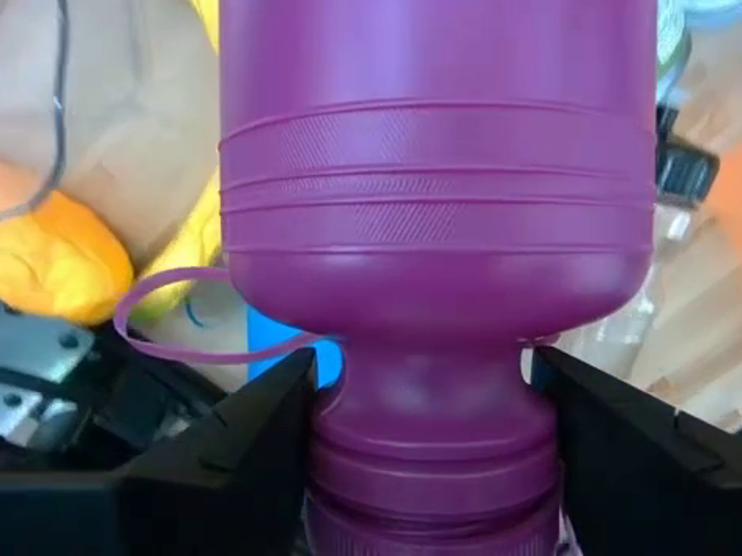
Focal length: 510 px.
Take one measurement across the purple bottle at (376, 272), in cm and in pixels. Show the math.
Actual size ≈ 6.8 cm
Endpoints: (230, 272), (643, 272)
Apparent size = 643 - 230 = 413 px
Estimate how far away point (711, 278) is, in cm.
32.6
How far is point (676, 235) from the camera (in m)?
0.241
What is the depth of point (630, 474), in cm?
7.1
